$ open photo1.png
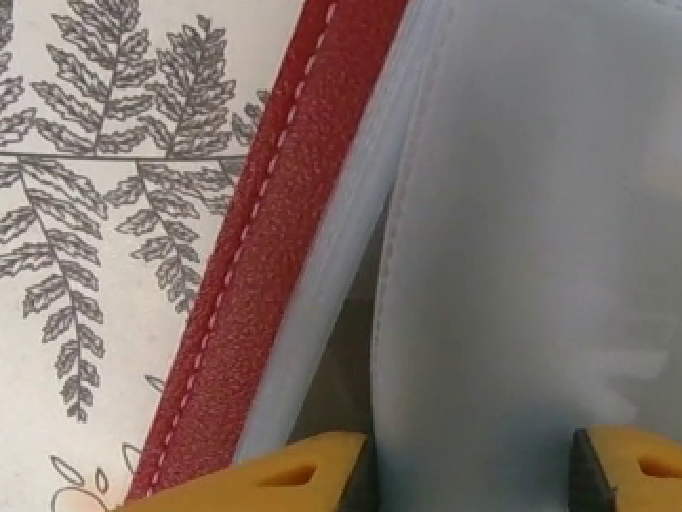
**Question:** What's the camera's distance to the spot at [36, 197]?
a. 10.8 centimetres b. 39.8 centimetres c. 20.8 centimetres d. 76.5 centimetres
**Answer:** a

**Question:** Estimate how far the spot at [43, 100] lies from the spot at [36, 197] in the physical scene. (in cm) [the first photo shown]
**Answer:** 1.2 centimetres

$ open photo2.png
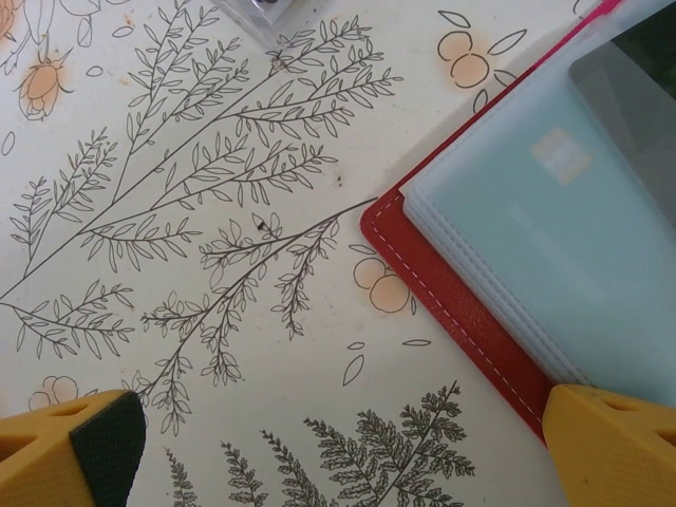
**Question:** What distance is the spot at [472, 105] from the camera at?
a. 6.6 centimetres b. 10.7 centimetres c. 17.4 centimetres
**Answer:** b

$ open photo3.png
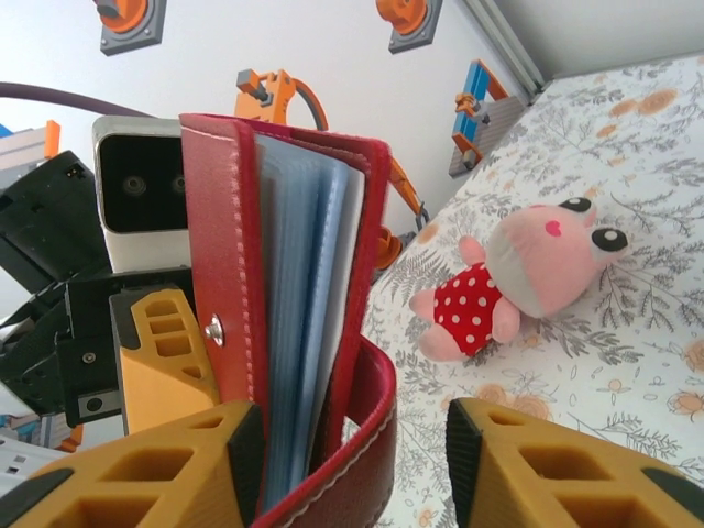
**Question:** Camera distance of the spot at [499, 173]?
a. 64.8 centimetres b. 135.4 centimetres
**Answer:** a

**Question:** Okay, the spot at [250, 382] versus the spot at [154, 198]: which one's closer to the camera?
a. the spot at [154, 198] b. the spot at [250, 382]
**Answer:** b

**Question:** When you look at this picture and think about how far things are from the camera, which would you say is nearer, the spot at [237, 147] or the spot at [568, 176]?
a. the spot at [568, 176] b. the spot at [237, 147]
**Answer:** b

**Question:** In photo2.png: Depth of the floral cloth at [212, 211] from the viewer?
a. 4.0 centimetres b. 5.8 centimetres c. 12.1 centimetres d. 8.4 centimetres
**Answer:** c

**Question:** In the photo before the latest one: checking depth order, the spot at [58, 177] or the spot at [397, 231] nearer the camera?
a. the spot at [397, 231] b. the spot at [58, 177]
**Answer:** a

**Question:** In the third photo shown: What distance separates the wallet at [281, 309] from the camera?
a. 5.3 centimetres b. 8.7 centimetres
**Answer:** b

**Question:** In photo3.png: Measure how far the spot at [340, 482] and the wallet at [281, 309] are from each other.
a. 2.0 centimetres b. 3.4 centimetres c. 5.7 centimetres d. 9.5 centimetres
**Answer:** b

